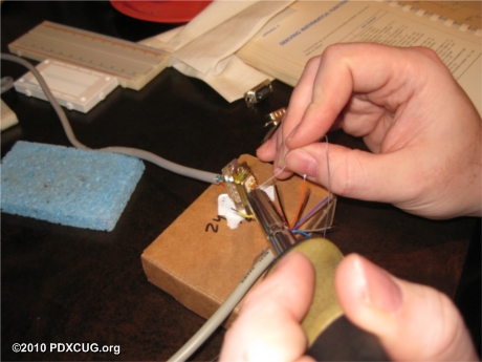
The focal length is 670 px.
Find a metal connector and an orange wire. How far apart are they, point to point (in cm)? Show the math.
Metal connector: at (239, 185), depth ~ 34.8 cm
Orange wire: at (300, 204), depth ~ 34.7 cm
Gap in the image plane ~ 3.3 cm
Depth gap = 34.8 - 34.7 = 0.1 cm
Distance = sqrt(gap in the image plane**2 + depth gap**2) = sqrt(3.3**2 + 0.1**2) = 3.3 cm
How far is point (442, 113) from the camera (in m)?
0.336
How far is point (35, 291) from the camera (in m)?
0.344
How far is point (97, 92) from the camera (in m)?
0.438
